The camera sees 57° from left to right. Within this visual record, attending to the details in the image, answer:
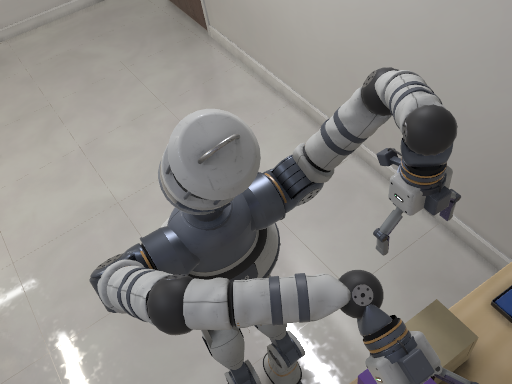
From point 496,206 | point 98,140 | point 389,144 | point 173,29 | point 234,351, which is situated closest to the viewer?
point 234,351

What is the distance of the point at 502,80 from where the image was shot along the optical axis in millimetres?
1545

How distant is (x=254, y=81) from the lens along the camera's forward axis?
3.159 metres

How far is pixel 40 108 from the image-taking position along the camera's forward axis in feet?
10.824

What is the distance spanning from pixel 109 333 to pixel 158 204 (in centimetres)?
73.5

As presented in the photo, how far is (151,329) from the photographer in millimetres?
2066

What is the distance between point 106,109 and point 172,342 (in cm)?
179.6

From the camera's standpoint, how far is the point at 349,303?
653 millimetres

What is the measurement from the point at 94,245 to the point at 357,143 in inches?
72.44

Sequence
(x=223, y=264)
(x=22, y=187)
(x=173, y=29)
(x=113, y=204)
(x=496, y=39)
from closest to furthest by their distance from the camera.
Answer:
(x=223, y=264), (x=496, y=39), (x=113, y=204), (x=22, y=187), (x=173, y=29)

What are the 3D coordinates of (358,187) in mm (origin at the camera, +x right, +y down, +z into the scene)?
(527, -23, 2432)

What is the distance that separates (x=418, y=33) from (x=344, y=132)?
1056mm

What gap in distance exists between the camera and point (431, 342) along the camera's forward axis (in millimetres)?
864

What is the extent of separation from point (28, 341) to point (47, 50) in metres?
2.585

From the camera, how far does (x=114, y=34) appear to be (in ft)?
12.625

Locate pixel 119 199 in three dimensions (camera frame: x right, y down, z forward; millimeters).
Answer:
(-754, 41, 2612)

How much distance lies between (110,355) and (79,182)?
1127mm

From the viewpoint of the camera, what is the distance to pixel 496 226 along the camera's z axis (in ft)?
6.293

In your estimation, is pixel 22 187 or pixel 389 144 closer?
pixel 389 144

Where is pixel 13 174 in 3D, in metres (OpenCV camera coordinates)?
(-1.475, -0.106, 2.876)

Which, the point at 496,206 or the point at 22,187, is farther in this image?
the point at 22,187

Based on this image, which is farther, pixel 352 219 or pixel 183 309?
pixel 352 219

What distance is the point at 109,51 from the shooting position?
144.92 inches
